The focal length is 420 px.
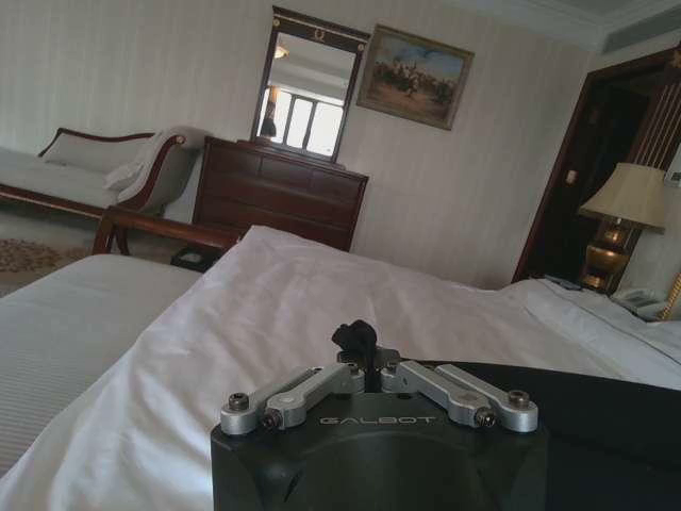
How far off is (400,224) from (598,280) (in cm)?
159.1

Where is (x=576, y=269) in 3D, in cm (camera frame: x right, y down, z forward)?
(185.4, 6.7, 330.9)

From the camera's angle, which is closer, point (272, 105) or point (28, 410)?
point (28, 410)

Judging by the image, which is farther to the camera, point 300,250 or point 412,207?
point 412,207

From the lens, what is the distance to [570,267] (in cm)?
334.6

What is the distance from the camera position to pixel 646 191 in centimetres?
219.3

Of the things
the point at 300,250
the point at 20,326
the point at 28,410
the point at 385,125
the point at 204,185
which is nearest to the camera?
the point at 28,410

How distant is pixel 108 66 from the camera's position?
3.128 meters

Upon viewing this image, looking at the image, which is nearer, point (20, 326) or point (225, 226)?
point (20, 326)

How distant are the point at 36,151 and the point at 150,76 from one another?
1.074 meters

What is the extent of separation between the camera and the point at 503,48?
10.804ft

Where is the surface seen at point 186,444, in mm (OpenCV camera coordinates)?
(-167, 197, 448)

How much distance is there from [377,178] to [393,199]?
224 millimetres

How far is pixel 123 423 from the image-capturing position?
0.462 meters

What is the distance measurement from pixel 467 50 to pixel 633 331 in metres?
2.819

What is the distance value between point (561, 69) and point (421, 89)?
1152 millimetres

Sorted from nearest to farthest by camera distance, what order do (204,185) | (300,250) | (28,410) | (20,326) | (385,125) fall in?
(28,410)
(20,326)
(300,250)
(204,185)
(385,125)

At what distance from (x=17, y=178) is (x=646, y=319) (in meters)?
3.634

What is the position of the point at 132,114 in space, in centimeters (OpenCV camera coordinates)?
(-161.8, -113.4, 321.8)

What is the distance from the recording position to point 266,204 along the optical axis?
118.16 inches

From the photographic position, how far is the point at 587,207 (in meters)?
2.374

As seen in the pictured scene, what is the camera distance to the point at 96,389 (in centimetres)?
58.1

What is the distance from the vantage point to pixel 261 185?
297.0 cm
